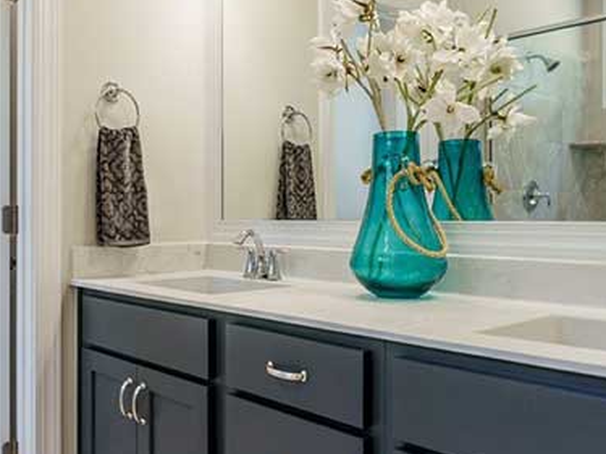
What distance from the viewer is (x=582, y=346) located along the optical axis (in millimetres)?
1450

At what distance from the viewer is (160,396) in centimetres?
173

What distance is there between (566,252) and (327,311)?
0.56 m

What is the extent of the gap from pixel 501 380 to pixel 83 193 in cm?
144

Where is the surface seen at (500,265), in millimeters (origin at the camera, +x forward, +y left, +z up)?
(1688, -454, -90)

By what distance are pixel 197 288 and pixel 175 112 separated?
63 cm

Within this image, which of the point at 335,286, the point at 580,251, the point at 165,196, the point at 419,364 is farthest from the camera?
the point at 165,196

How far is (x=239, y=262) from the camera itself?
7.58ft

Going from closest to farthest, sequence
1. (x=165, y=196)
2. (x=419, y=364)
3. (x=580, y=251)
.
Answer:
(x=419, y=364) → (x=580, y=251) → (x=165, y=196)

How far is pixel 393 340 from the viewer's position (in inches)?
48.8

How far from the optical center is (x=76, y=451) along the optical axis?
2.05 meters

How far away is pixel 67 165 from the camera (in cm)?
204

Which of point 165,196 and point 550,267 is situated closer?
point 550,267

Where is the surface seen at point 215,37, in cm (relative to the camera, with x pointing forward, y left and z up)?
(241, 31, 67)

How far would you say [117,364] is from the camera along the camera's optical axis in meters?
1.88

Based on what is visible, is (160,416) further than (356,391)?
Yes

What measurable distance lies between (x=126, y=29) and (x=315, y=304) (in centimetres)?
120

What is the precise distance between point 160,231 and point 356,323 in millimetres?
1183

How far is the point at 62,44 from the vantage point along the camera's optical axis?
6.58ft

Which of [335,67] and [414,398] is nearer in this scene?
[414,398]

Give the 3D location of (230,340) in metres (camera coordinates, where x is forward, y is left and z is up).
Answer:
(1.54, 0.17, -0.25)

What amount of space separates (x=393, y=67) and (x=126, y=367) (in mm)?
1048

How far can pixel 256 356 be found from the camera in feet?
4.85
